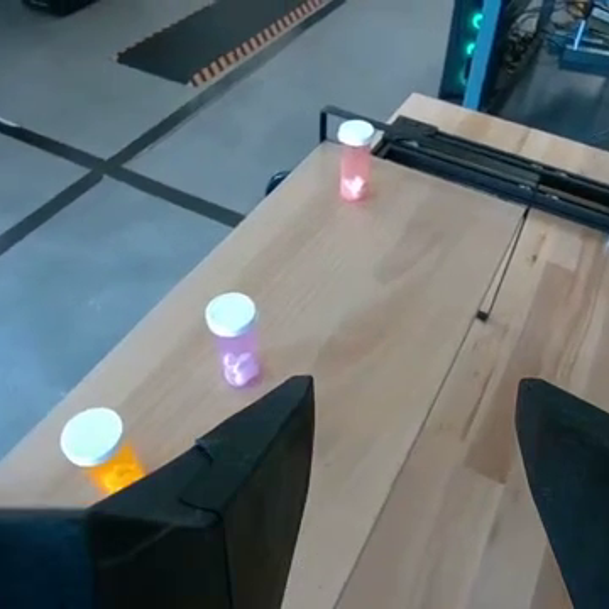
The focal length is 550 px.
From the small pink translucent bottle located at (230,310) to the white cap located at (92,432): what is the 3D move in camera-relative left/right, up/down and forward/back? Answer in mm.

Left by 49mm, down by 55mm, back by 53mm

With fingers that open to 10mm, is the white cap located at (92,432) too wide for the gripper to close around it?

Yes

